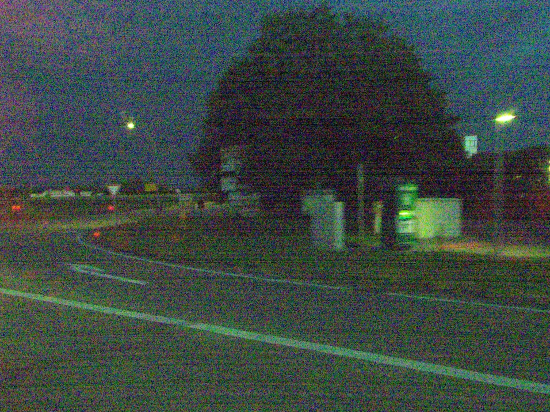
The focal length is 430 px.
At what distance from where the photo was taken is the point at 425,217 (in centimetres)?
2031

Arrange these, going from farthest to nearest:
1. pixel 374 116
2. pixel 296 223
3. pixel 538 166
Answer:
pixel 538 166, pixel 296 223, pixel 374 116

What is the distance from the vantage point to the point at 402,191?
1435 centimetres

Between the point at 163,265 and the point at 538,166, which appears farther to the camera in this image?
the point at 538,166

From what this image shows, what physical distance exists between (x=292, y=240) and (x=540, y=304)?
11.8 meters

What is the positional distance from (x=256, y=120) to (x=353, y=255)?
14753 mm

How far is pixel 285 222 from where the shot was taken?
78.5ft

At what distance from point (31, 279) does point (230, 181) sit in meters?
21.8

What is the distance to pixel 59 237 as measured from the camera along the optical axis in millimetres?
21112

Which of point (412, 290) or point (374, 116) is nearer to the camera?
point (412, 290)

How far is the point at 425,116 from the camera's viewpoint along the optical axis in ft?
74.6

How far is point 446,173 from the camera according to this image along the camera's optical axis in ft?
118

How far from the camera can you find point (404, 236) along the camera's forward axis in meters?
14.4

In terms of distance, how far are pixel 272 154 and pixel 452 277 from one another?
53.4ft

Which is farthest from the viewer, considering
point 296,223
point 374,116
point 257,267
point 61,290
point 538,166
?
point 538,166

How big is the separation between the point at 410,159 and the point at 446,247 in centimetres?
979

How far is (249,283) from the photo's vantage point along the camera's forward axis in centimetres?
906

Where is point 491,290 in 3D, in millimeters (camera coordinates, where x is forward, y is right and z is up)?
(7897, 3795, -1434)

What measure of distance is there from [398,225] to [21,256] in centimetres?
1209

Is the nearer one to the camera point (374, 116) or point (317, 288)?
point (317, 288)

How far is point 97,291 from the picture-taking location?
804 cm

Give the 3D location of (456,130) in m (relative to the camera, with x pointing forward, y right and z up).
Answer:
(42.69, 17.17, 6.88)

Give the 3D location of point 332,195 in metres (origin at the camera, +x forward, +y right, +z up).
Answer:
(24.45, 3.15, 0.56)
